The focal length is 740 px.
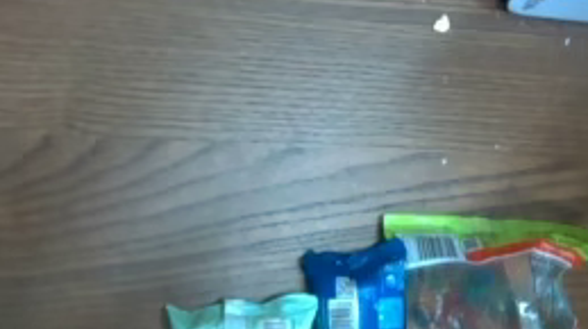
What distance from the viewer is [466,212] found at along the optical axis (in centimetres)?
46.6

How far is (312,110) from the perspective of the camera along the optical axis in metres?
0.46

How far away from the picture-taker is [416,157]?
46.4 cm

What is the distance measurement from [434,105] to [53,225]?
0.24 m

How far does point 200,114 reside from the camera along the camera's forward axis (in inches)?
17.46

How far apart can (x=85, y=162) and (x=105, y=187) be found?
0.061ft

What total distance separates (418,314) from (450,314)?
0.061 ft

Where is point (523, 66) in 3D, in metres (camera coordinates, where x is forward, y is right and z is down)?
(0.482, 0.152, -0.065)

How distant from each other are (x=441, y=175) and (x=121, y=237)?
0.20 metres

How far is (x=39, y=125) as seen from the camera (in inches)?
16.83

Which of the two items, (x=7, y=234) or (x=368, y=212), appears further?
(x=368, y=212)

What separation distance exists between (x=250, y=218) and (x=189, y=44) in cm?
11.1

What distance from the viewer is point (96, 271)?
42.5cm

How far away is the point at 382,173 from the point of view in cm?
45.9

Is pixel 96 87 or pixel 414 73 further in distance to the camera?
pixel 414 73

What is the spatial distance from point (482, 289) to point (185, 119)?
0.20 meters

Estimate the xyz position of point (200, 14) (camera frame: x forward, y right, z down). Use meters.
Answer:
(0.449, -0.056, -0.091)

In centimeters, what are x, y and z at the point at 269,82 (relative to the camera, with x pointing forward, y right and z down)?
(45.2, -1.5, -5.0)

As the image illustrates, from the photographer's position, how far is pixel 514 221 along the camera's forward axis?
1.531 ft

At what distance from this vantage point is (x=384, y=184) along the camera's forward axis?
459 millimetres
